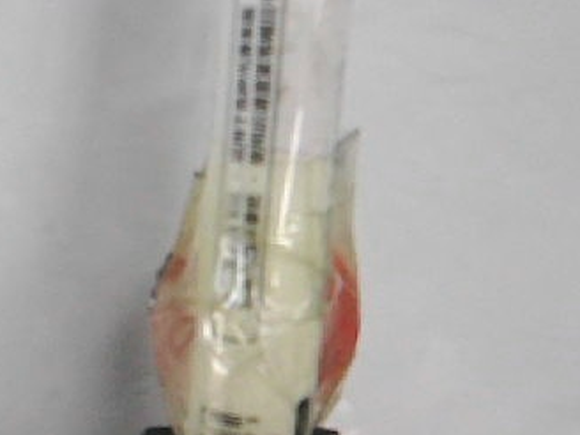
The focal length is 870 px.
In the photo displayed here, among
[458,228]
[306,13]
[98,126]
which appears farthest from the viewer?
[458,228]

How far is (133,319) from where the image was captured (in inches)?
6.27

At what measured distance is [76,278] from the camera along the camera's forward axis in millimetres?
152

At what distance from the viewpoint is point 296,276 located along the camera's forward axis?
0.305ft

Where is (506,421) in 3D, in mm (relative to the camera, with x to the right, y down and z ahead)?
(54, 51, 218)

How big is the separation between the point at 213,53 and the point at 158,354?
64 mm

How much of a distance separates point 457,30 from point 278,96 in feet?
0.306

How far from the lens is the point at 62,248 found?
14.9cm

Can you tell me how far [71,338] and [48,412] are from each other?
1.5cm

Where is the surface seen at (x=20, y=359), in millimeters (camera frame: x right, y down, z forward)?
(-48, 25, 152)

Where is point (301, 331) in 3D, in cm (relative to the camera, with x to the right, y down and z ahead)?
(0.1, 1.2, 9.4)

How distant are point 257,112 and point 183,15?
6.0 cm

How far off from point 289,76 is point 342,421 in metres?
0.121

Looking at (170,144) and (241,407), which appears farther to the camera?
(170,144)

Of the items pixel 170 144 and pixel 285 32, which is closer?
pixel 285 32

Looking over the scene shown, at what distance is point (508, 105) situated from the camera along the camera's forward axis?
186mm

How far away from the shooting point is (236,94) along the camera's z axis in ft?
0.300

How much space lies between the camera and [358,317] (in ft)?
0.373

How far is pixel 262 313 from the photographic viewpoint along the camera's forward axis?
93mm

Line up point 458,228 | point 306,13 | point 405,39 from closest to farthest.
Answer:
point 306,13
point 405,39
point 458,228

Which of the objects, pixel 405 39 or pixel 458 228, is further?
pixel 458 228

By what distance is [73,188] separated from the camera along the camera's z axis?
0.480ft

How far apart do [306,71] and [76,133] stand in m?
0.065
